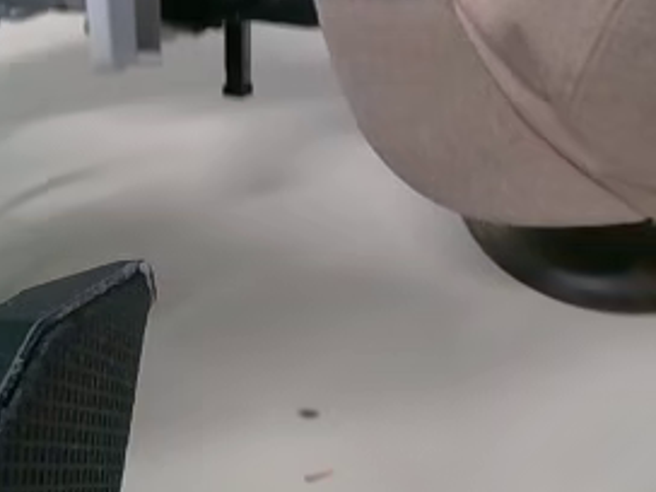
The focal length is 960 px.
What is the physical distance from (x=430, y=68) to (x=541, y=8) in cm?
6.7

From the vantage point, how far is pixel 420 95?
401 mm

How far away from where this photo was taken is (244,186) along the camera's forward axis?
1.704ft

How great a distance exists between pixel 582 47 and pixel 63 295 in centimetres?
28.6

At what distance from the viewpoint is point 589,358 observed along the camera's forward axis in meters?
0.433

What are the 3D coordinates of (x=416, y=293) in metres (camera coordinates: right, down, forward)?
(0.043, 0.023, 0.465)

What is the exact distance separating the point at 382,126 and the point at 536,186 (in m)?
0.070

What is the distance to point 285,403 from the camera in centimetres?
42.4

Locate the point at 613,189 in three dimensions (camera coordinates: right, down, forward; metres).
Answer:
(0.115, -0.023, 0.381)

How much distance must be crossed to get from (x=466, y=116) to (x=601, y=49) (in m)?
0.074

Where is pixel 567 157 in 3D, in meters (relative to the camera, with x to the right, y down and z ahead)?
(0.096, -0.035, 0.379)

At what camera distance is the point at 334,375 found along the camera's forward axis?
43.4cm

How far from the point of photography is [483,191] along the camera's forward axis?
40.0 cm

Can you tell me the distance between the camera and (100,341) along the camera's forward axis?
0.087 metres

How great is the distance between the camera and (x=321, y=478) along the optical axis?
15.66 inches

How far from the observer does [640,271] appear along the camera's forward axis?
0.449m
